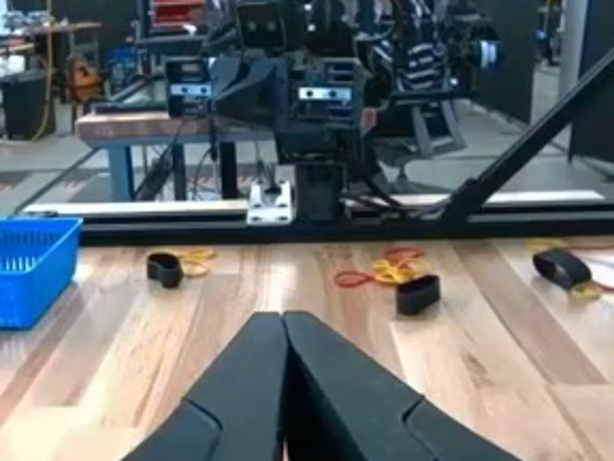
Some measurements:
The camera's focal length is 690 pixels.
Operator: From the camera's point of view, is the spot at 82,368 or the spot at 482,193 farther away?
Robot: The spot at 482,193.
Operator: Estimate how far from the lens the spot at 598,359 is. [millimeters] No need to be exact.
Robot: Approx. 514 millimeters.
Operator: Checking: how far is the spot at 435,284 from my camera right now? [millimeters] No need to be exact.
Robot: Approx. 604 millimeters.
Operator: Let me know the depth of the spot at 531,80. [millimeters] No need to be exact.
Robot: Approx. 4760 millimeters.
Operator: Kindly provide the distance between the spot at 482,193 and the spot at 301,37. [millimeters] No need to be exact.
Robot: Approx. 281 millimeters.
